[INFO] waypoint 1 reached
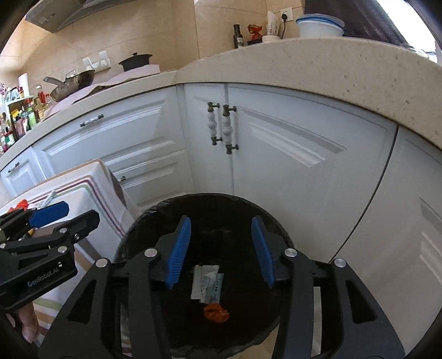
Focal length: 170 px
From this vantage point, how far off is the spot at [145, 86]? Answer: Estimated at 22.2in.
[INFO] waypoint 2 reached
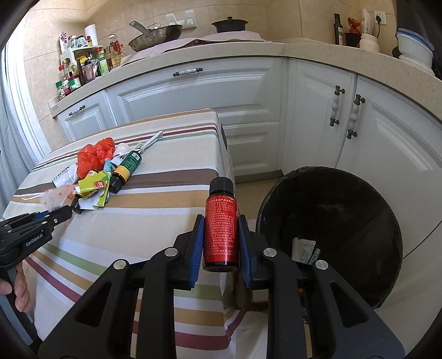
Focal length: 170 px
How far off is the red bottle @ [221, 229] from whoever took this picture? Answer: It's about 4.1in away.
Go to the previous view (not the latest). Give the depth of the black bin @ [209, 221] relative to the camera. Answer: Somewhere near 13.1in.
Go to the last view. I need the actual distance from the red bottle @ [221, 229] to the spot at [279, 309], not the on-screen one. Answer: Close to 2.6in.
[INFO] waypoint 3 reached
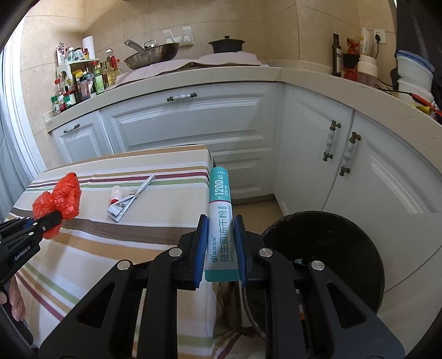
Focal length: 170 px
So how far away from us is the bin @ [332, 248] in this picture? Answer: The depth is 11.5in.
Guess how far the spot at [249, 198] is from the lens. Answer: I'd say 39.0in.
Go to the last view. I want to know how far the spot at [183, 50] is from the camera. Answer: The depth is 34.8in.
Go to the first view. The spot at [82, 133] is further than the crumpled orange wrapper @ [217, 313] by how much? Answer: 10.5in behind.
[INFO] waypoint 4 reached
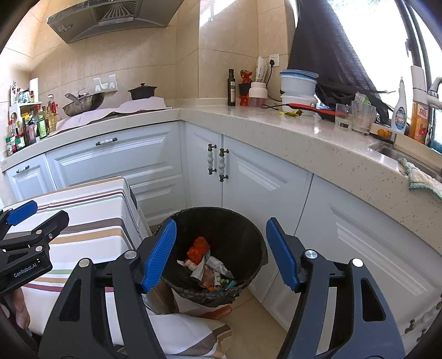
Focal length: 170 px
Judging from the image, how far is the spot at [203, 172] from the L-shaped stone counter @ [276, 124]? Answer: ~19.3in
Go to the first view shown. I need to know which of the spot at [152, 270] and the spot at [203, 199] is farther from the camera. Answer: The spot at [203, 199] is the more distant one.
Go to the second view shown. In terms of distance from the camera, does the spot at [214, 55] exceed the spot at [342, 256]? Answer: Yes.
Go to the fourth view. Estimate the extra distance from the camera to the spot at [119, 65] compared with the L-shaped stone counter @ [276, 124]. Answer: 23.6in farther.
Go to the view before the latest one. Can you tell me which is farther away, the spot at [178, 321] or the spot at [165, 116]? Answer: My answer is the spot at [165, 116].
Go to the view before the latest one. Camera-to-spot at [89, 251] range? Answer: Somewhere near 6.9in.
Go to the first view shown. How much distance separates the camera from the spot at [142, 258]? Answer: The spot at [142, 258] sits about 2.7in away.
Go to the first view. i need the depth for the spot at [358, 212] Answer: 6.0in or so.
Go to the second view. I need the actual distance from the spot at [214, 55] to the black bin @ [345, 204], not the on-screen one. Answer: Approximately 25.2in.
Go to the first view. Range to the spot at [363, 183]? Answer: It's about 5.5in away.
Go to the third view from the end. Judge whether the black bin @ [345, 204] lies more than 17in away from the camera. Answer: No.
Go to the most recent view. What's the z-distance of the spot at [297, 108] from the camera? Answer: Estimated at 23.5in.
